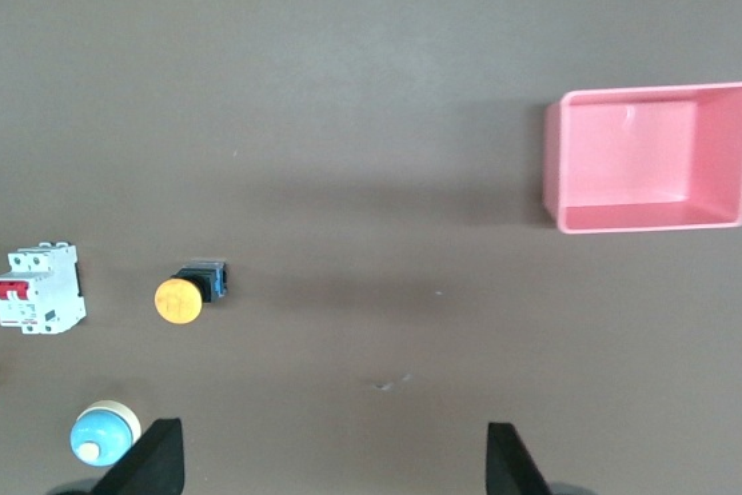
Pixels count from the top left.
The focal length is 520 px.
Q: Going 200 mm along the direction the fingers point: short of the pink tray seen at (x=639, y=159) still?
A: yep
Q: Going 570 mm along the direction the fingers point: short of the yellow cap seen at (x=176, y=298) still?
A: nope
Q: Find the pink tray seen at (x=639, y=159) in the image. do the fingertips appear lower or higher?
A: lower
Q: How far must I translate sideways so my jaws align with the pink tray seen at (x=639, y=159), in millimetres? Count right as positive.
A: +251
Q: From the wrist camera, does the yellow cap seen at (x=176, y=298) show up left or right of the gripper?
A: left
